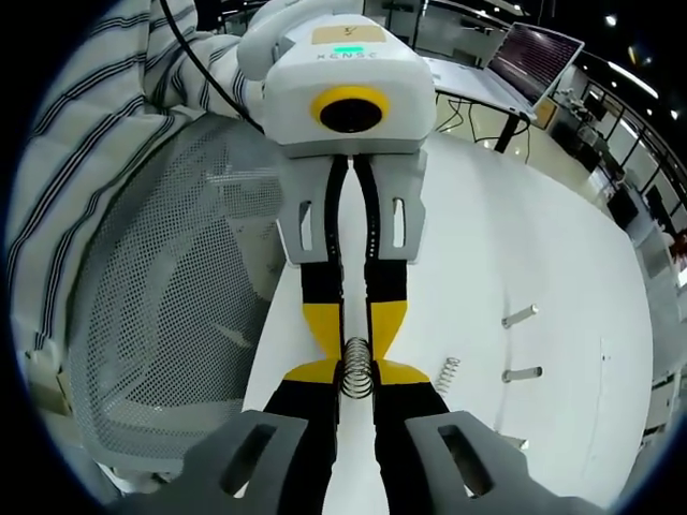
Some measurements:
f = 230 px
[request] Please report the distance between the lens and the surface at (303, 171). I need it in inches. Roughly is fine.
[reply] 4 in
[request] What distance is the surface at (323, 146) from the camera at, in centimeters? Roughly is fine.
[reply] 10 cm
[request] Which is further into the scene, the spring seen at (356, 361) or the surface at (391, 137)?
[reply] The spring seen at (356, 361)
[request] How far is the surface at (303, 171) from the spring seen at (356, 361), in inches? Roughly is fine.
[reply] 4 in
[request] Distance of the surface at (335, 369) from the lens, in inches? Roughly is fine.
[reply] 4 in
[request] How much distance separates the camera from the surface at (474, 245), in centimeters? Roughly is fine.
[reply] 29 cm
